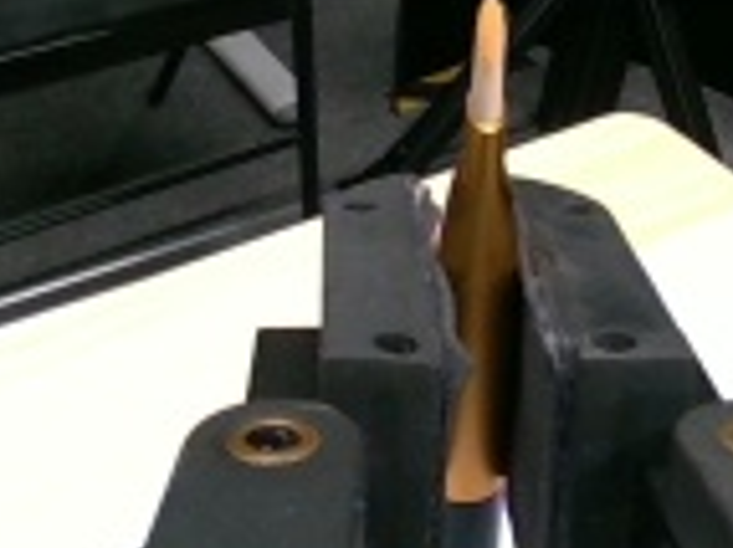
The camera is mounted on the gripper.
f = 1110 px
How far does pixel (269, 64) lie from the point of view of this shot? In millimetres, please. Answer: Approx. 1575 millimetres
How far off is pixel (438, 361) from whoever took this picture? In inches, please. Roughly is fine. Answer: Approx. 3 inches
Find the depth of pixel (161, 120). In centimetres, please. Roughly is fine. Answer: Approx. 153 centimetres
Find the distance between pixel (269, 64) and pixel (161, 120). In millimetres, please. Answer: Approx. 174 millimetres
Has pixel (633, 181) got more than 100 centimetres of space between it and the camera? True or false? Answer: False
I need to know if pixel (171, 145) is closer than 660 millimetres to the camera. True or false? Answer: False
